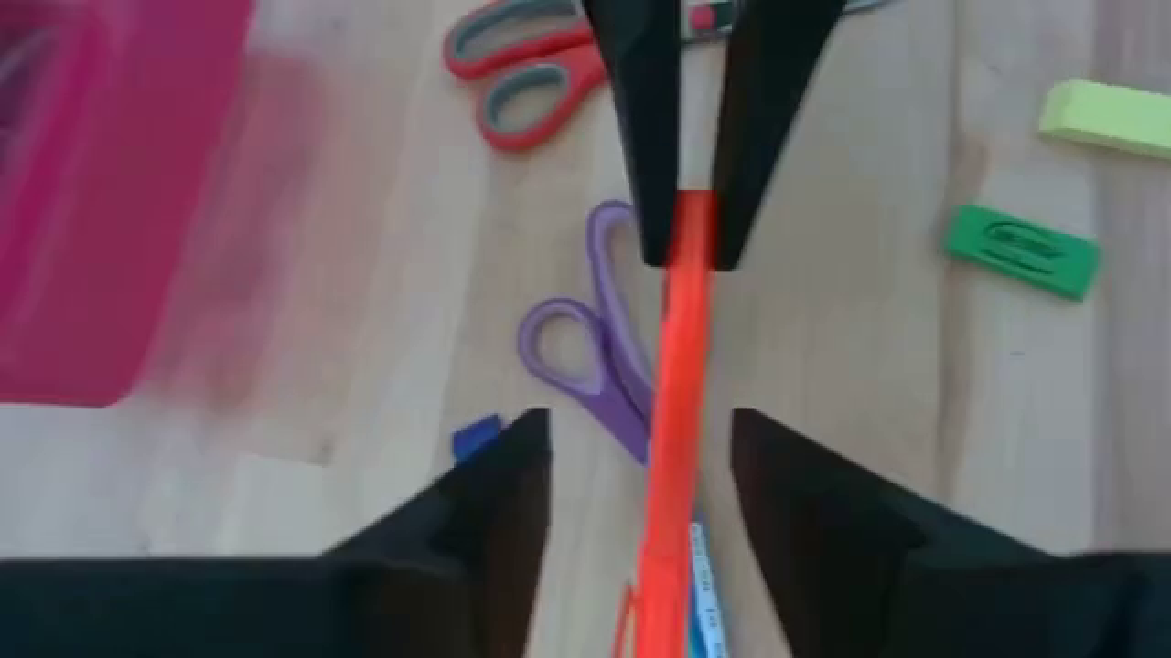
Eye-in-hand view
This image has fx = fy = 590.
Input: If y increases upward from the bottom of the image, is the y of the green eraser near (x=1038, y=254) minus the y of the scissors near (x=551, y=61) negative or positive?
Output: Negative.
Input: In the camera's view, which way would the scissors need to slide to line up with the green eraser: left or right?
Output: Right.
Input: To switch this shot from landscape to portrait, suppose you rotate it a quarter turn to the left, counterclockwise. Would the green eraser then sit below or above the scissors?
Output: Above.
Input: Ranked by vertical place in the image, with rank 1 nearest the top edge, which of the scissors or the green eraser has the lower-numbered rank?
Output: The scissors.
